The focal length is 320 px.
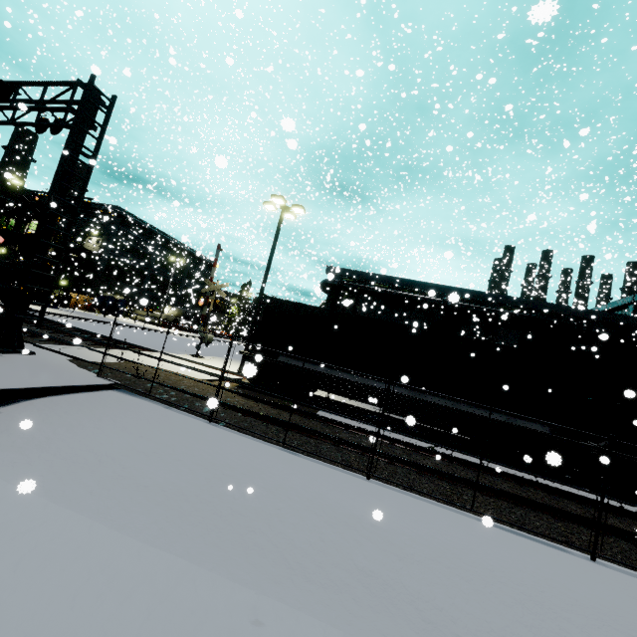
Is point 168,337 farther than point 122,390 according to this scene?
Yes

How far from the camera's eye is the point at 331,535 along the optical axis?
183 inches

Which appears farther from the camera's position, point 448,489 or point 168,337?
point 168,337

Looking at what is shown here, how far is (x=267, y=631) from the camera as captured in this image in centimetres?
257

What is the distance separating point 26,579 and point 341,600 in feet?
10.3

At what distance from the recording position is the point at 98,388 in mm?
8609

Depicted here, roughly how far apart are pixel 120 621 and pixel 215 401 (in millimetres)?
2000

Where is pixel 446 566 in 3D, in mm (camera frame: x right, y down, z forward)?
(1785, 3466, 4445)

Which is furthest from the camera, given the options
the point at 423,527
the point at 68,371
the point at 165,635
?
the point at 68,371

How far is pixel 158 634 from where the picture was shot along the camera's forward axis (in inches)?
92.2

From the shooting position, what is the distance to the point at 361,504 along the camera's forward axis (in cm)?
565

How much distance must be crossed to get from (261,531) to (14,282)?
45.4m

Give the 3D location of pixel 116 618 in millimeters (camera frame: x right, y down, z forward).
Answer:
(-1510, 2249, 2387)

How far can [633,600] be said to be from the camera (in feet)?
15.5

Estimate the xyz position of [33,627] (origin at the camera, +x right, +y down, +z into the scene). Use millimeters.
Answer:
(-1960, 2124, 2189)

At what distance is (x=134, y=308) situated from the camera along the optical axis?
50.7m

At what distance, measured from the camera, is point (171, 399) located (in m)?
8.91

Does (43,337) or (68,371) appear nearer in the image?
(68,371)

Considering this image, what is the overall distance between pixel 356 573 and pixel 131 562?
276cm

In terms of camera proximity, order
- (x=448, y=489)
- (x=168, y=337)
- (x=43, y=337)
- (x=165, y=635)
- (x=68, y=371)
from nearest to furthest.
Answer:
(x=165, y=635)
(x=448, y=489)
(x=68, y=371)
(x=43, y=337)
(x=168, y=337)

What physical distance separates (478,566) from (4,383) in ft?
31.4

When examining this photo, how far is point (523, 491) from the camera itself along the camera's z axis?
8.46 meters

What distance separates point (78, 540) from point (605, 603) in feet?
22.1
